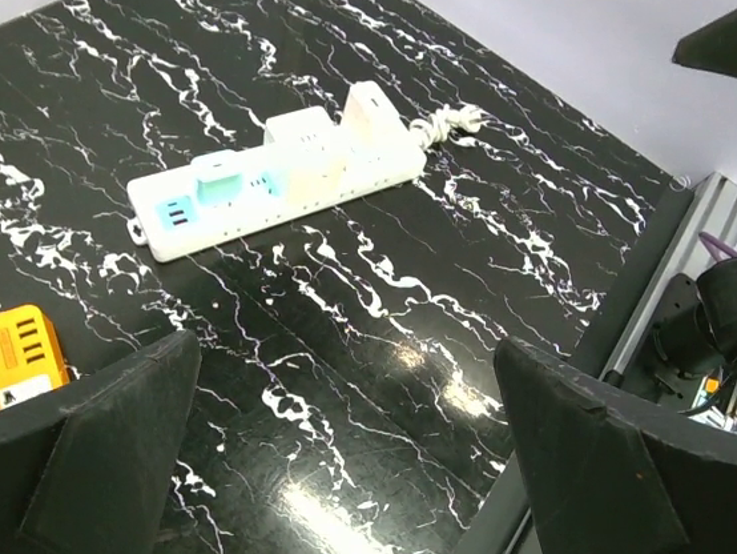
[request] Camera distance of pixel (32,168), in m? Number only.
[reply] 0.488
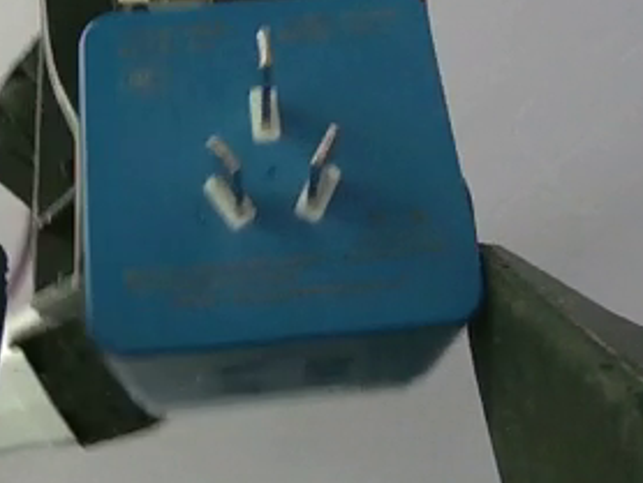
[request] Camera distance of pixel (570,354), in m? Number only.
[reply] 0.107
